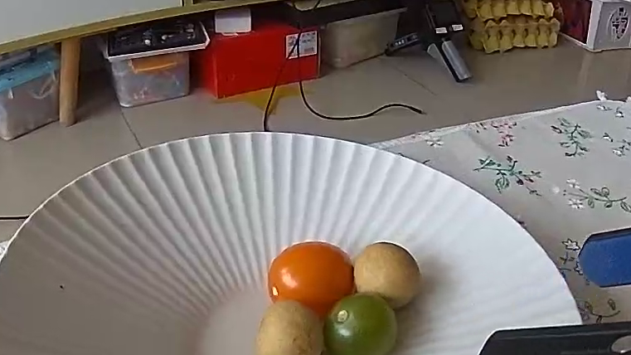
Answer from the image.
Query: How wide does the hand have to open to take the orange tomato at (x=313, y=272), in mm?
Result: About 33 mm
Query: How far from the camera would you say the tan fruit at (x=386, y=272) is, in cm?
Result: About 22.5 cm
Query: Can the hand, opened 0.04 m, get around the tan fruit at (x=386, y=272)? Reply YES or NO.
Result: YES
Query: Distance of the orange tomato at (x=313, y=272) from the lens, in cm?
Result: About 22.9 cm
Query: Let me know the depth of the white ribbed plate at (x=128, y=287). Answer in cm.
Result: About 23.3 cm
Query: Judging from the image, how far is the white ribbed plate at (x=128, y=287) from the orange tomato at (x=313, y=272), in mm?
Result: About 70 mm
